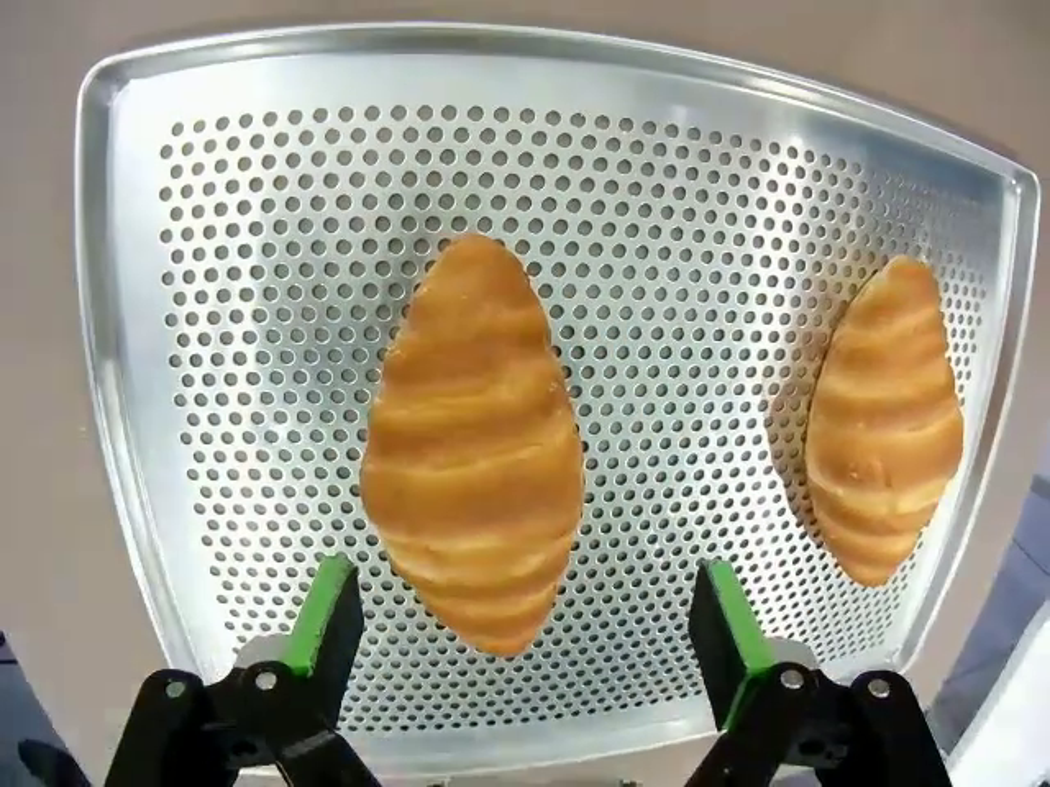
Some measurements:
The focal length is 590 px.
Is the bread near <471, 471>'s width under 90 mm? yes
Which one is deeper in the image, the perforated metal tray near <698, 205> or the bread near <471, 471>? the perforated metal tray
